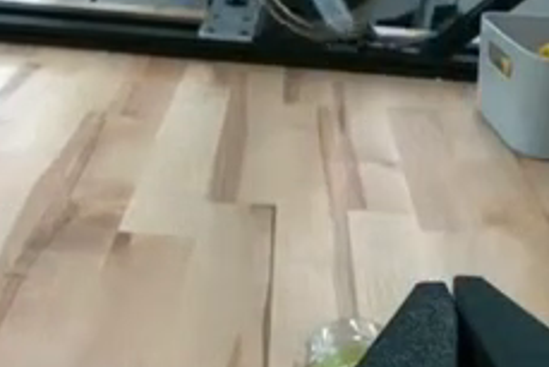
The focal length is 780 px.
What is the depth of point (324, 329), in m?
0.366
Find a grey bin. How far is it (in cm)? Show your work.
Pixel: (540, 109)
Endpoints: (536, 156), (545, 17)
Apparent span = sqrt((545 - 536)^2 + (156 - 17)^2) = 139 px
Physical span ≈ 10.7 cm
Distance = focal length * physical span / apparent span = 780 * 10.7 / 139 = 60.0 cm
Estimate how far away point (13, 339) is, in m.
0.334
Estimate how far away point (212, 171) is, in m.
0.513
